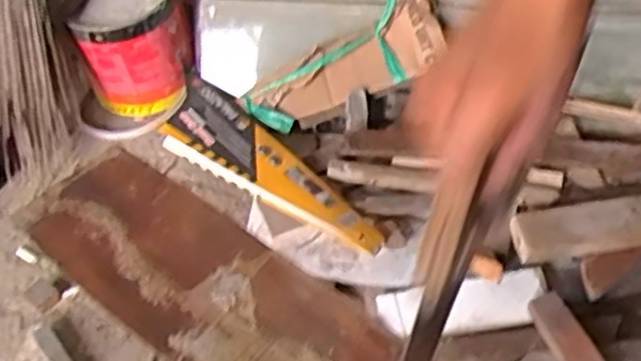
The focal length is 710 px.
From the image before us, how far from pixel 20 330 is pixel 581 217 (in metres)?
0.62

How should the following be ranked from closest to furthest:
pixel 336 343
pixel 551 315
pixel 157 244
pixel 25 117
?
1. pixel 336 343
2. pixel 157 244
3. pixel 551 315
4. pixel 25 117

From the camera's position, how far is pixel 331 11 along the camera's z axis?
901 mm

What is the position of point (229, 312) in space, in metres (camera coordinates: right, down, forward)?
(-0.066, 0.096, 0.519)

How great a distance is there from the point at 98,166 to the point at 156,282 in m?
0.14

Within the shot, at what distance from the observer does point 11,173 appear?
0.90 m

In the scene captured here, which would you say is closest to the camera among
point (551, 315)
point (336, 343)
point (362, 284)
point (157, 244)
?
point (336, 343)

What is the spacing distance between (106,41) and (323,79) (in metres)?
0.27

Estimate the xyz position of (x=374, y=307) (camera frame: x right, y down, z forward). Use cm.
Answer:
(5.8, 13.7, 76.6)

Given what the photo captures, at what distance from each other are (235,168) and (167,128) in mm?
106

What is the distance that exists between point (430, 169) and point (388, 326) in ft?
0.67

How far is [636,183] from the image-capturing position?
0.84 m

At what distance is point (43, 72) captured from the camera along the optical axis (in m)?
0.86

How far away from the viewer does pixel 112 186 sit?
1.980ft

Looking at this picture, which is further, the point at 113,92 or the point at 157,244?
the point at 113,92

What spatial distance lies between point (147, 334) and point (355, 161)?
0.41 meters

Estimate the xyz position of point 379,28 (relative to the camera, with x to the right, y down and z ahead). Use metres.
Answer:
(0.072, -0.184, 0.875)

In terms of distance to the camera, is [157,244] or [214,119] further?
[214,119]

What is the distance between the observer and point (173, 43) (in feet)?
3.06

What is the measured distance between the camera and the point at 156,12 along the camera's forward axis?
0.87 meters

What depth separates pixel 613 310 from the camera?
0.74 m

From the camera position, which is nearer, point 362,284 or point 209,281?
point 209,281

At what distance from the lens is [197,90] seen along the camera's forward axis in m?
0.92
